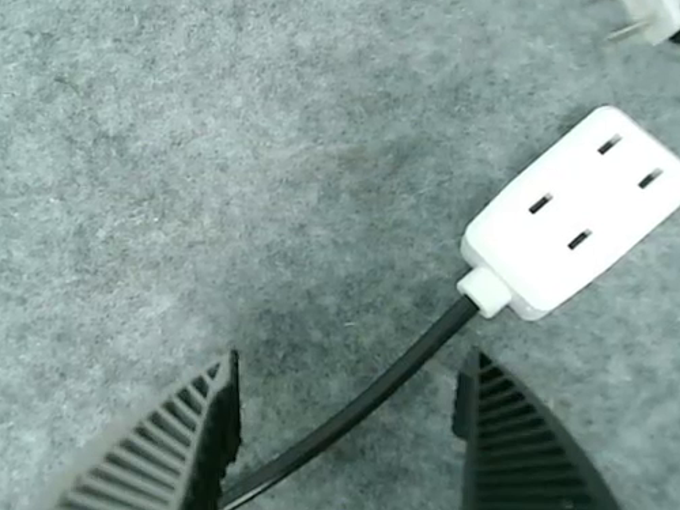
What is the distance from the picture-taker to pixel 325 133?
7.31 inches

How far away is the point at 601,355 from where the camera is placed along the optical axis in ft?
0.526

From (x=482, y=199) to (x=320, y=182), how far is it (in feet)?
0.152

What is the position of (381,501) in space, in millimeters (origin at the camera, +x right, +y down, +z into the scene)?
(10, 62, 155)

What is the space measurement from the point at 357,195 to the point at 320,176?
13 millimetres

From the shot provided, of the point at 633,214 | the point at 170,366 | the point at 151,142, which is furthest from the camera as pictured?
the point at 151,142

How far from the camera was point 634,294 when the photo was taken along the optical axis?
164mm

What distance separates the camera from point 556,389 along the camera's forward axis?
0.522ft

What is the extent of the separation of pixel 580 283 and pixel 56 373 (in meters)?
0.142

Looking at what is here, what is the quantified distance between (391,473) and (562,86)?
11.9cm

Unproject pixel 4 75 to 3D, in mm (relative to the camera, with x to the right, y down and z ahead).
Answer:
(-114, -61, 204)

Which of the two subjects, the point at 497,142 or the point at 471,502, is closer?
the point at 471,502

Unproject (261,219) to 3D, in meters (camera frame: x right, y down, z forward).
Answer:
(-0.023, -0.010, 0.180)

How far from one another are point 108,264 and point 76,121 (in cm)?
5.1

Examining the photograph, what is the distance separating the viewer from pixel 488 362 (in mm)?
126

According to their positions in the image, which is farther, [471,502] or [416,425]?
[416,425]

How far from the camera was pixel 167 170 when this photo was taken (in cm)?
18.7

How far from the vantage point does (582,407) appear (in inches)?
6.19

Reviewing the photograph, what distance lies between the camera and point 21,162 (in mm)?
193

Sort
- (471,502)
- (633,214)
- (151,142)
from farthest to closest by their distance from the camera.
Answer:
1. (151,142)
2. (633,214)
3. (471,502)

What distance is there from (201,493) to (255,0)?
162 mm

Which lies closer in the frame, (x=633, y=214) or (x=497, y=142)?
(x=633, y=214)

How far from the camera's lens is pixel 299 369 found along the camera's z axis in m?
0.166
